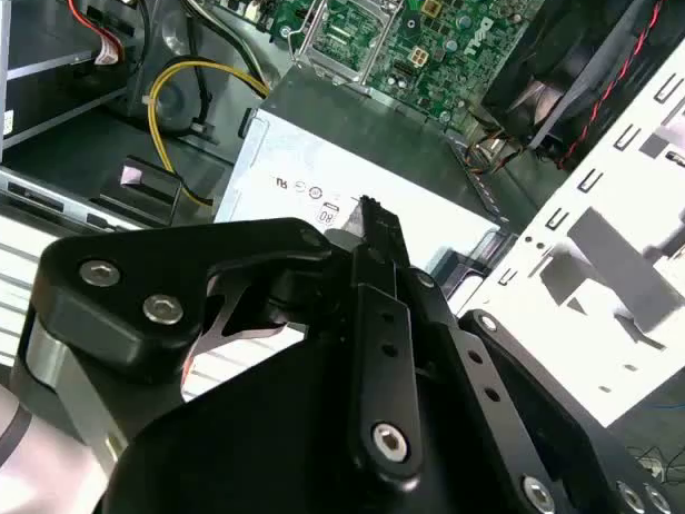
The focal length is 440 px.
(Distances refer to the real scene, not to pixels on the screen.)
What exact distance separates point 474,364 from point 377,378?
1.01 inches

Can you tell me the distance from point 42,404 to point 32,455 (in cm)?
39.1

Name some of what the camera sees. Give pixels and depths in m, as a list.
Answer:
- fan (574, 59): 0.202 m

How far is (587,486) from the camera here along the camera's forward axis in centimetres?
8.1

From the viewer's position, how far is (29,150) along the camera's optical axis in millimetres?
251

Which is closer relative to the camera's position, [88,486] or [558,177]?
[558,177]

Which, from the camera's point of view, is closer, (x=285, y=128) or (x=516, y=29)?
(x=285, y=128)

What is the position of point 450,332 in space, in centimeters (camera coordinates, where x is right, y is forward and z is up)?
(2.4, 9.9, -1.7)

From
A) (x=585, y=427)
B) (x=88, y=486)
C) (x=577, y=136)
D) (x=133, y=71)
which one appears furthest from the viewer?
(x=88, y=486)

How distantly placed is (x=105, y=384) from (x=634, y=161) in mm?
415

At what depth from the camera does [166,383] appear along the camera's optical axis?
0.076m

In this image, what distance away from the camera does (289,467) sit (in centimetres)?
6.4

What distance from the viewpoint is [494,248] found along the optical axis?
23.1cm

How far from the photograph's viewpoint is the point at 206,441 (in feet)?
0.206

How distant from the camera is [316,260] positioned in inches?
4.42

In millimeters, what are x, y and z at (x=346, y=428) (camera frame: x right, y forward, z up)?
(1, 66, -26)

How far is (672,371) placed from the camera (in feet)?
1.617

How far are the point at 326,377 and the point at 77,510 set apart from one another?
424 millimetres
